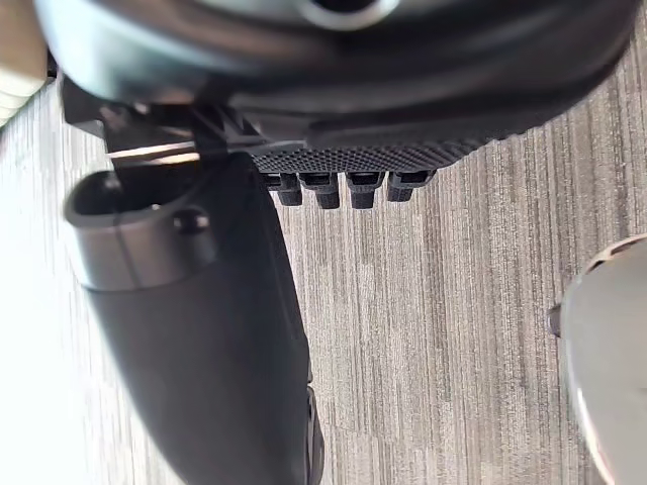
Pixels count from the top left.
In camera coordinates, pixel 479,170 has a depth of 58.2 cm.
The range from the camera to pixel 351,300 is 72.4 cm.
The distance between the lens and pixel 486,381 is 58.1 cm.
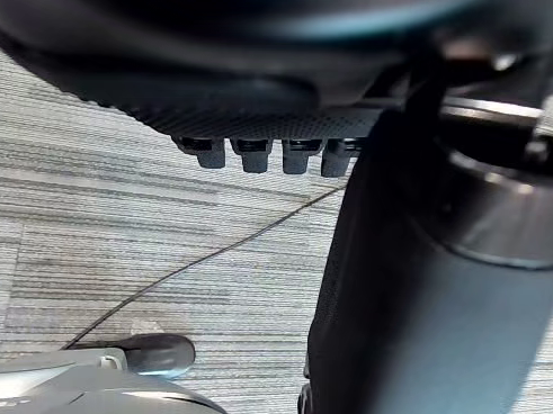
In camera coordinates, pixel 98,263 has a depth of 53.8 cm.
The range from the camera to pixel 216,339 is 56.9 cm.
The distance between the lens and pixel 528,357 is 5.0 cm.
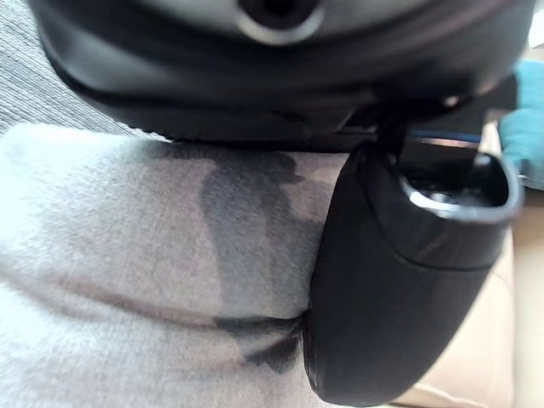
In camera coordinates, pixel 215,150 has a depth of 7.4 cm.
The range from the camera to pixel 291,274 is 7.1 cm.
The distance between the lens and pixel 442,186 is 5.4 cm.
